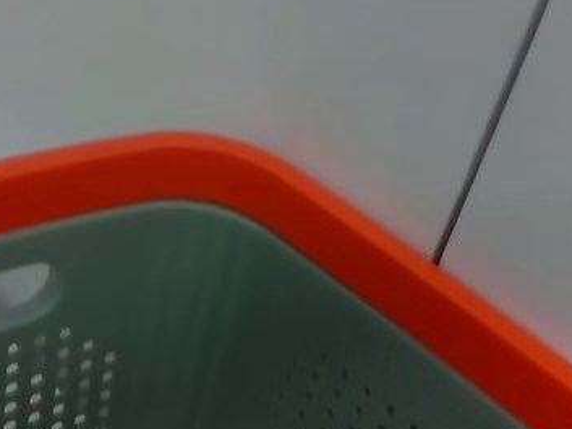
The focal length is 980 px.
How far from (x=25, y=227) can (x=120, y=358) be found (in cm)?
8.7

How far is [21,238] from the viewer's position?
32.3cm

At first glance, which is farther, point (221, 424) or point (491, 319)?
point (221, 424)

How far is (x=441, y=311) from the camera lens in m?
0.311

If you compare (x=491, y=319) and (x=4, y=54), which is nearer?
(x=491, y=319)

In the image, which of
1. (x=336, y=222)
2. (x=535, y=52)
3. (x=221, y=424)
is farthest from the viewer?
(x=221, y=424)

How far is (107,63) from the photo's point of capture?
1.314ft

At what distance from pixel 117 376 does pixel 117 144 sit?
0.350 ft

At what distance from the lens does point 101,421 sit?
1.326 feet

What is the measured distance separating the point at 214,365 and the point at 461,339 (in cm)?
12.2

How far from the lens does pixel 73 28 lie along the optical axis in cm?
40.9

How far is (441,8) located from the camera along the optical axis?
0.287 metres

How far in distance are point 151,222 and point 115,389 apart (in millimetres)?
84

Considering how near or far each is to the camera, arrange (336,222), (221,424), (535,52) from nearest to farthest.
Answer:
1. (535,52)
2. (336,222)
3. (221,424)

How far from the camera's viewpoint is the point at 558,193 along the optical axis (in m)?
0.282

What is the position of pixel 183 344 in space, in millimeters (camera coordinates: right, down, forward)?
(-41, 52, 392)

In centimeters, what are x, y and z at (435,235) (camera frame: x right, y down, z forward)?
(4.7, 0.7, 31.6)

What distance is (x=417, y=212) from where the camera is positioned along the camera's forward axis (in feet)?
1.039

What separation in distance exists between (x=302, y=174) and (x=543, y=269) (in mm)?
90

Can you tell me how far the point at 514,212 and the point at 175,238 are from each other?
4.99 inches

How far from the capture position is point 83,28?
0.405m

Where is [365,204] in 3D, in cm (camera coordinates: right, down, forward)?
(2.7, -0.3, 33.1)

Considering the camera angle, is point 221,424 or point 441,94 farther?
point 221,424
